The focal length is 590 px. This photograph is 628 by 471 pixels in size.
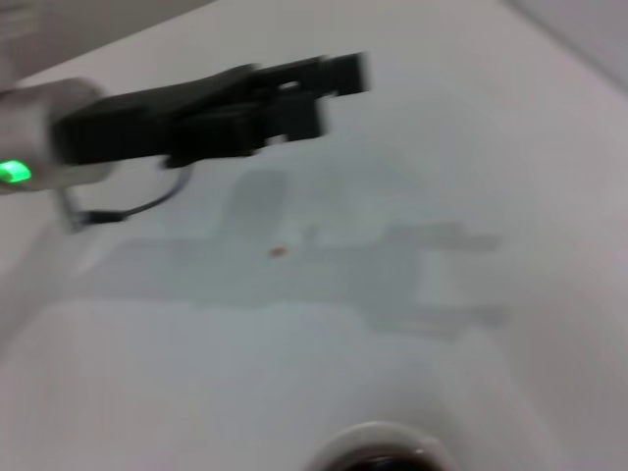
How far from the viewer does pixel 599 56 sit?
488 millimetres

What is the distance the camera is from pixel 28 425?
1.326 feet

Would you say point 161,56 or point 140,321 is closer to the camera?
point 140,321

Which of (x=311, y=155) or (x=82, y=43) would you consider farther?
(x=82, y=43)

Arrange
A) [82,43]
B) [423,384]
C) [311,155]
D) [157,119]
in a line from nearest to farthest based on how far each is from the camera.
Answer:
[157,119] < [423,384] < [311,155] < [82,43]

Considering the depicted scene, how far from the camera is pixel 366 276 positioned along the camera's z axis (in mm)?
422

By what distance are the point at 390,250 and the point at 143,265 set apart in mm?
197

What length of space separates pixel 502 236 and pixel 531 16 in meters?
0.256

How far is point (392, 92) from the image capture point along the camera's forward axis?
545 millimetres

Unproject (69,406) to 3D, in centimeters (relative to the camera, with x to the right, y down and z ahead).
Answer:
(-17.0, 11.5, 40.7)

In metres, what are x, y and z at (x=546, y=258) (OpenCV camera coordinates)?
(0.151, 0.015, 0.400)

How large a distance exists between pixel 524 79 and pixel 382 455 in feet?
1.136

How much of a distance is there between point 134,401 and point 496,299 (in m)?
0.248

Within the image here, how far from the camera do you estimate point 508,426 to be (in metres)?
0.336

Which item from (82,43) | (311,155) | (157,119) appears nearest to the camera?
(157,119)

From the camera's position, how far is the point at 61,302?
1.541 ft

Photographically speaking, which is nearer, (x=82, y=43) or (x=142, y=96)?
(x=142, y=96)

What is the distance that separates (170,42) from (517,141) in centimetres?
42.1

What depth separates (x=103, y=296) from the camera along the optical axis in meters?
0.464

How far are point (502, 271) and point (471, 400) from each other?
0.095m

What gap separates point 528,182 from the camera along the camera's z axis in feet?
1.460

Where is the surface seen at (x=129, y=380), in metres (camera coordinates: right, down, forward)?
(-0.131, 0.098, 0.410)

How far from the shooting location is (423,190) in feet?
1.514
